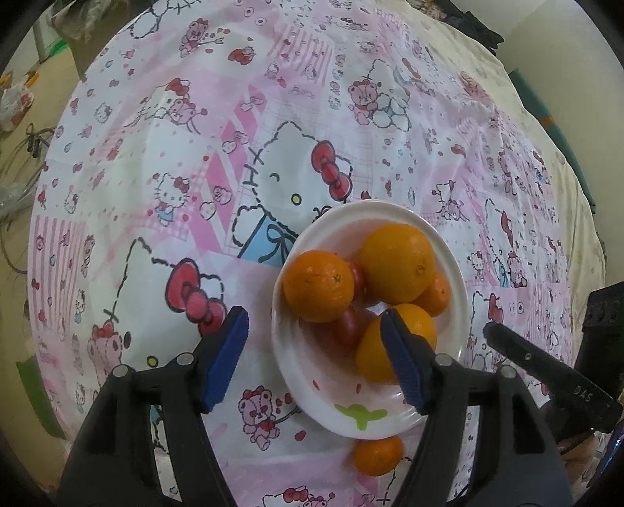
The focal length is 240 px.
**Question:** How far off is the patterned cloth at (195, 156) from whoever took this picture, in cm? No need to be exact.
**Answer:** Approximately 15 cm.

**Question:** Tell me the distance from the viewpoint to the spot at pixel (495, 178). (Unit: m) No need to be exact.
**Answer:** The depth is 0.32 m.

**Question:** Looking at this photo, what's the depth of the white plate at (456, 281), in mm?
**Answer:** Depth: 215 mm.

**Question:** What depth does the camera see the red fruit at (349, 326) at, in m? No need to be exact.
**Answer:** The red fruit at (349, 326) sits about 0.16 m away.

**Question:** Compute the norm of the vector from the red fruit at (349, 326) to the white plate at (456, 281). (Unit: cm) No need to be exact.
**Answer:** About 14 cm, straight-line.

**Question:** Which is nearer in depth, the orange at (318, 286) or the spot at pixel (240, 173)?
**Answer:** Closer: the orange at (318, 286)

